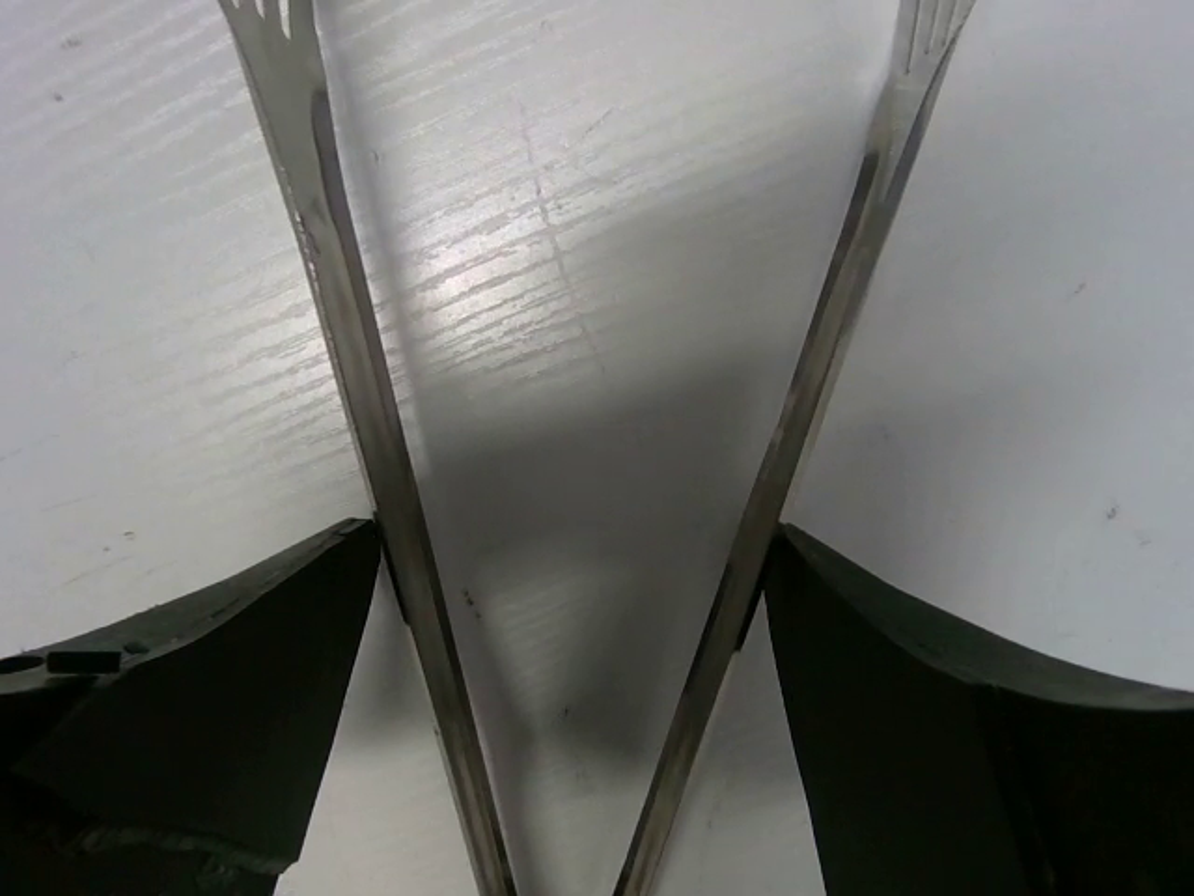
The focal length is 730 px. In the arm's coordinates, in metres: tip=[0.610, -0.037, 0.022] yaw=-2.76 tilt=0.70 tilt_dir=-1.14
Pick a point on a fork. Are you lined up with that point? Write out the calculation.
Fork: pixel (275, 36)
Going straight down, the gripper lands at: (566, 539)
Offset right in the picture ~ -0.052 m
Offset up in the picture ~ 0.094 m
Picture right, in the arm's axes = (cos(yaw), sin(yaw)) = (cos(-2.76), sin(-2.76)) = (-0.928, -0.372)
Picture up, in the arm's axes = (-sin(yaw), cos(yaw)) = (0.372, -0.928)
Move = offset right * picture right + offset up * picture up = -0.052 * (-0.928, -0.372) + 0.094 * (0.372, -0.928) = (0.083, -0.068) m
Goal = tip + move = (0.610, -0.037) + (0.083, -0.068) = (0.693, -0.105) m
Length of the move = sqrt(0.083**2 + (-0.068)**2) = 0.107 m
Lined up (within 0.02 m)? 0.107 >= 0.02, so no
